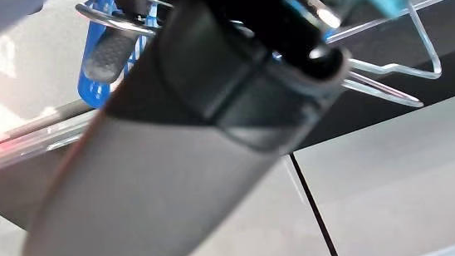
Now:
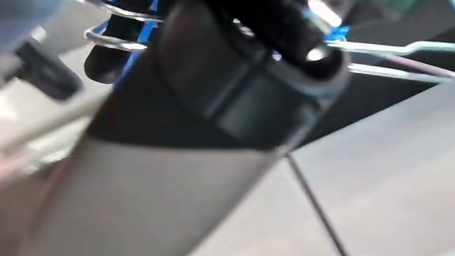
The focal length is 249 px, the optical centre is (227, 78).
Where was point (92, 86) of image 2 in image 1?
hidden
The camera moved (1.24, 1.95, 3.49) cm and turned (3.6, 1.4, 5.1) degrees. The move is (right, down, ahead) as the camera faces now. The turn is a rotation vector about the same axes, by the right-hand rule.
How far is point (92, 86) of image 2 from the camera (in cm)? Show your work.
In image 1: hidden, so can't triangulate
Estimated depth: about 53.2 cm
